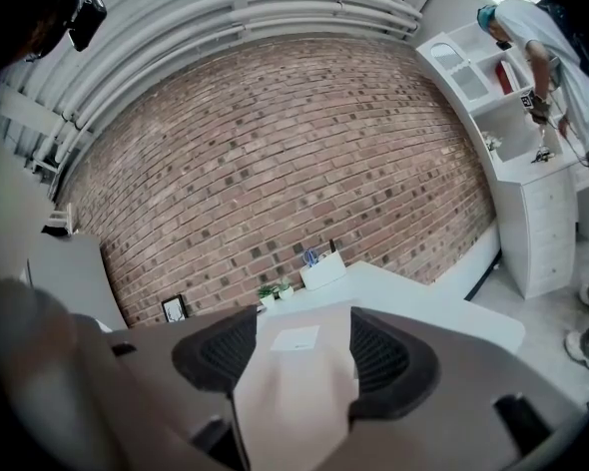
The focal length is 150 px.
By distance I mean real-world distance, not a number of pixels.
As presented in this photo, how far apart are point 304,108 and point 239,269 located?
909 millimetres

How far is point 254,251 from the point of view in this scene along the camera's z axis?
0.672 metres

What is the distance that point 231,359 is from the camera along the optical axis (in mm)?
65

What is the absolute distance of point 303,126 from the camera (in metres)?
0.681

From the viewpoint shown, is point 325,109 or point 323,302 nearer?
point 323,302

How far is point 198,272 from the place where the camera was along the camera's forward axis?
0.663 m

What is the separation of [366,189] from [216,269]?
833 millimetres

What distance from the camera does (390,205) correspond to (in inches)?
27.53

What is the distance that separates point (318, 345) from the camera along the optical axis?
0.679ft

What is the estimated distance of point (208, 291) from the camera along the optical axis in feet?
2.178

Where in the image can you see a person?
[579, 84]

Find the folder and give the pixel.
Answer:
(293, 378)

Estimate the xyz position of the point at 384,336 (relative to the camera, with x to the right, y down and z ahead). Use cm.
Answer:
(4.0, 4.6, 5.5)

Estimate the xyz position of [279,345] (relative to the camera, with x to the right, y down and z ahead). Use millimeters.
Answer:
(-30, 205, 245)

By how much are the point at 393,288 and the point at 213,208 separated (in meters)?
0.773

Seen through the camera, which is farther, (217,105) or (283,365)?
(217,105)

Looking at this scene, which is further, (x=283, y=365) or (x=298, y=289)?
(x=298, y=289)

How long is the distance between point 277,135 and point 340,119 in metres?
0.369

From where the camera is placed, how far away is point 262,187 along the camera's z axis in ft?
2.210
